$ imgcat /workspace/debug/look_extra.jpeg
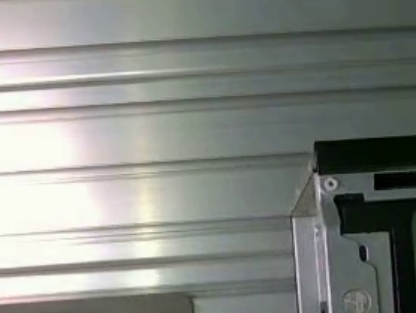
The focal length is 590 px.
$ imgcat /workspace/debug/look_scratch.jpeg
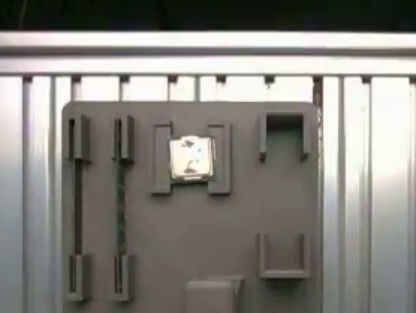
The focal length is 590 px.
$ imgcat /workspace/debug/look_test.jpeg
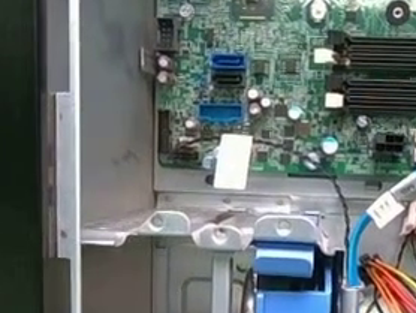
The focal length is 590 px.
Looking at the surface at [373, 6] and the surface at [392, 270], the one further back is the surface at [373, 6].
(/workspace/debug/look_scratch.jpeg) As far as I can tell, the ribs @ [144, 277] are 48 cm from the camera.
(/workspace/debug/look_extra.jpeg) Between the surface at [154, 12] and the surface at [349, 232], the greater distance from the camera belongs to the surface at [154, 12].
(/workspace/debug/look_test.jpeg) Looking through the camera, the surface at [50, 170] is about 16 cm away.
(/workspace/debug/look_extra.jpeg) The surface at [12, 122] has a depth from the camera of 40 cm.
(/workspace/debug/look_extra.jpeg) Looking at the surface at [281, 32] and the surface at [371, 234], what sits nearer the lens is the surface at [371, 234].
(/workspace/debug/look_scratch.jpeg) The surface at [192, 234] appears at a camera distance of 47 cm.
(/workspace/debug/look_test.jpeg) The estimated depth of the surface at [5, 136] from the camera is 16 cm.
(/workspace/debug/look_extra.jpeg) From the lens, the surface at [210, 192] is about 38 cm away.
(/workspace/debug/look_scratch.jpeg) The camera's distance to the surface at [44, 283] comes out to 49 cm.
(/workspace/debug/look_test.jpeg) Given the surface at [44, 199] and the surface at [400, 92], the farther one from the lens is the surface at [400, 92].
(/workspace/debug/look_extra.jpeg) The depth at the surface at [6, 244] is 38 cm.
